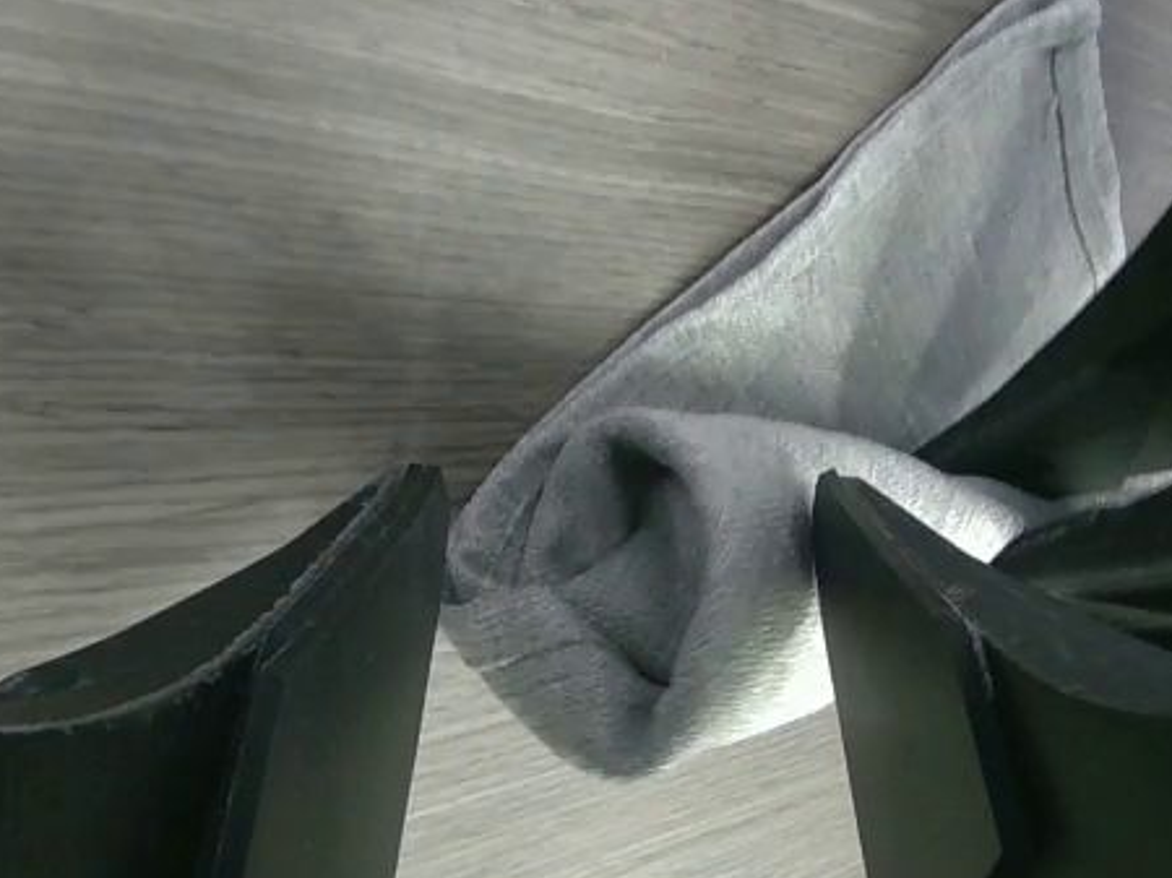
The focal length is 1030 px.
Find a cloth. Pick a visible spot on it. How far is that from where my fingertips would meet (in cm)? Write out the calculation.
Where the fingertips would meet: pixel (627, 490), depth ≈ 14.9 cm
Cloth: pixel (628, 561), depth ≈ 17.3 cm
Ahead = object depth - fingertip depth = 17.3 - 14.9 = 2.4 cm
Right of the fingertips ≈ 0.0 cm
Down from the fingertips ≈ 1.5 cm
Straight-line distance = √(ahead² + right² + down²) = √(2.4² + 0.0² + 1.5²) = 2.8 cm
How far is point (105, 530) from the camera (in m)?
0.14
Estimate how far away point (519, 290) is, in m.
0.16
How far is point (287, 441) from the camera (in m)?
0.15
